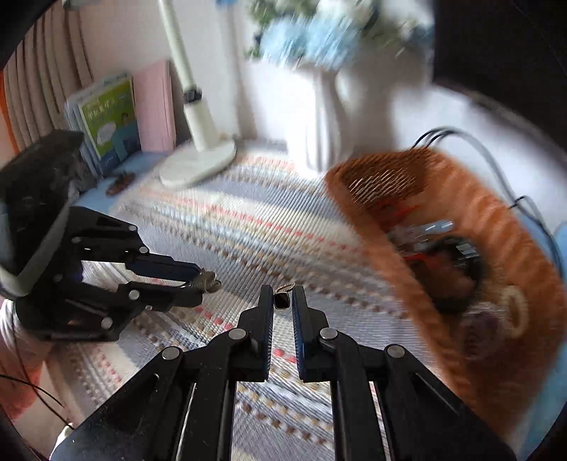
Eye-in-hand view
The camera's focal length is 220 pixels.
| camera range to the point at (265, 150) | 0.375 m |
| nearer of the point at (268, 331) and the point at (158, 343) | The point at (268, 331) |
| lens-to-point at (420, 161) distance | 0.219 m |
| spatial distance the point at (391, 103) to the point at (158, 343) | 0.427 m |
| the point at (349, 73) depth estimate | 0.246 m |
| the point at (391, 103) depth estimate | 0.251 m |
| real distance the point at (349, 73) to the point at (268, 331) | 0.340 m |
